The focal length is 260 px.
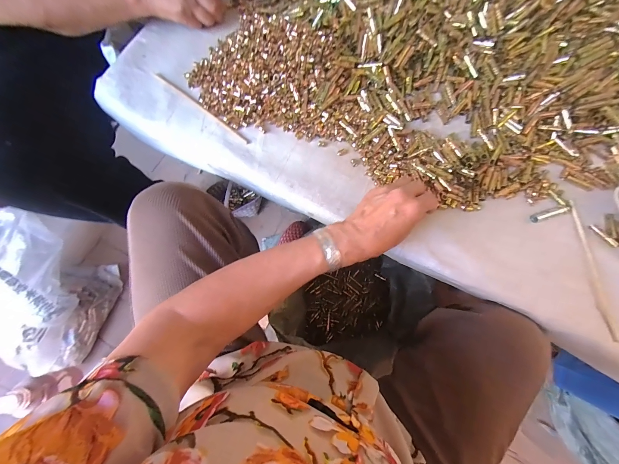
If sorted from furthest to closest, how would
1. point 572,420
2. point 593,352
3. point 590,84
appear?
point 572,420, point 590,84, point 593,352

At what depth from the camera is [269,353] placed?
0.350 meters

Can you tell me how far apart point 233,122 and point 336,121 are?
0.543ft

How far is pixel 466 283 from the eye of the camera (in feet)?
1.186

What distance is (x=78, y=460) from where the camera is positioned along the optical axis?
140 millimetres

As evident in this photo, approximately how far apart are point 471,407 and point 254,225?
678 mm

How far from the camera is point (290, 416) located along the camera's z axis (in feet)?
0.655

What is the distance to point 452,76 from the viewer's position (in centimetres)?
45.5

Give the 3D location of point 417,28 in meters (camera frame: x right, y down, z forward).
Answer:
(0.182, -0.343, 0.444)

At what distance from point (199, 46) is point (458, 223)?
1.823 ft

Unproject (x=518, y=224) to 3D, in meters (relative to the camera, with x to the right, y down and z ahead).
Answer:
(0.309, -0.012, 0.390)

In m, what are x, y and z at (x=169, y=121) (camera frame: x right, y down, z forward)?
(-0.228, -0.180, 0.432)

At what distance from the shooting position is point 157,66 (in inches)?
18.27

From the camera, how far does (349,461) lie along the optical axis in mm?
183

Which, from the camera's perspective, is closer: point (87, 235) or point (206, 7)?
point (206, 7)

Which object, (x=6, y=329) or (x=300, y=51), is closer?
(x=300, y=51)

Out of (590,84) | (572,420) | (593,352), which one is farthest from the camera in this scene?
(572,420)

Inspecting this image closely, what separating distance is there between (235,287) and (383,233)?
0.172m

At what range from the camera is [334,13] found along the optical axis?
44.5 cm

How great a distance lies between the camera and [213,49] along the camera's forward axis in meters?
0.469

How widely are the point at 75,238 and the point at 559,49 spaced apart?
115.2 centimetres

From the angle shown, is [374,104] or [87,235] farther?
[87,235]

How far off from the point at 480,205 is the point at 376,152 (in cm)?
17.2
